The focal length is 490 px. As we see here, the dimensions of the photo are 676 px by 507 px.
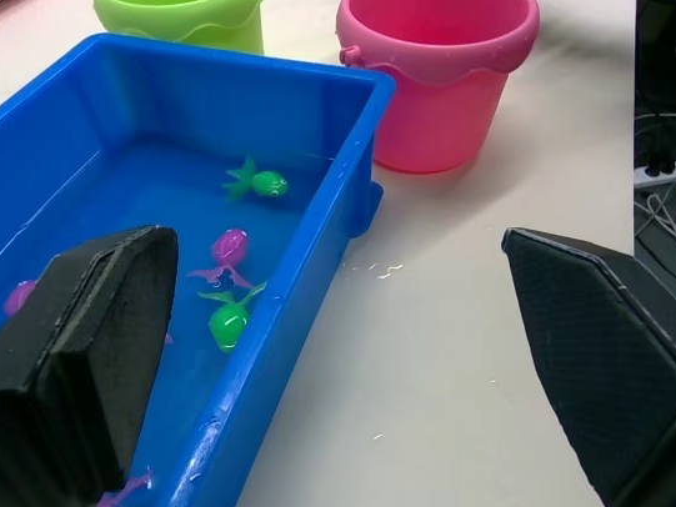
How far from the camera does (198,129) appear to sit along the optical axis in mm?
313

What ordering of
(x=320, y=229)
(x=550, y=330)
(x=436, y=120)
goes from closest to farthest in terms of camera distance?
(x=550, y=330)
(x=320, y=229)
(x=436, y=120)

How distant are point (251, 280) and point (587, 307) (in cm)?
20.6

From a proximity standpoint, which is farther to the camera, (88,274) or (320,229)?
(320,229)

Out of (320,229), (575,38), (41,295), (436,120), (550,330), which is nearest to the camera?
(41,295)

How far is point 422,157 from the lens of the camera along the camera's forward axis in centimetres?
31.4

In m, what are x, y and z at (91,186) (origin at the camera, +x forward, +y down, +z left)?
(0.309, -0.043, 0.159)

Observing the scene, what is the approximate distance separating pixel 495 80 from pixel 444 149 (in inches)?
1.96

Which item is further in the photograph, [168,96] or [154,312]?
[168,96]

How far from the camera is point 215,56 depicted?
0.911 feet

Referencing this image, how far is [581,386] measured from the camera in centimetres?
7.6

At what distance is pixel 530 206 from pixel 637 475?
268mm

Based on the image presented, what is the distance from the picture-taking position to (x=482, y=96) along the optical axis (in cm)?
28.2

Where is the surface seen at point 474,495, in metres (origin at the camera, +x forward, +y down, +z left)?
(0.208, 0.103, -0.058)

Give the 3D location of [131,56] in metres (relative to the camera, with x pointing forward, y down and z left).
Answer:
(0.293, -0.119, 0.125)

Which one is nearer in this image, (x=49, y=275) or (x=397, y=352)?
(x=49, y=275)

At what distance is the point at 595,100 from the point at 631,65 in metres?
0.062

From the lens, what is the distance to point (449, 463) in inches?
8.50

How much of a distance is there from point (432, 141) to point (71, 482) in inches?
10.85

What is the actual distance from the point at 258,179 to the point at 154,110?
86 millimetres

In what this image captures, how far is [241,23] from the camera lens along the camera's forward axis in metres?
0.312

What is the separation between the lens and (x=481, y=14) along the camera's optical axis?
0.318 m

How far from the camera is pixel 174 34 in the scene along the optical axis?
295mm
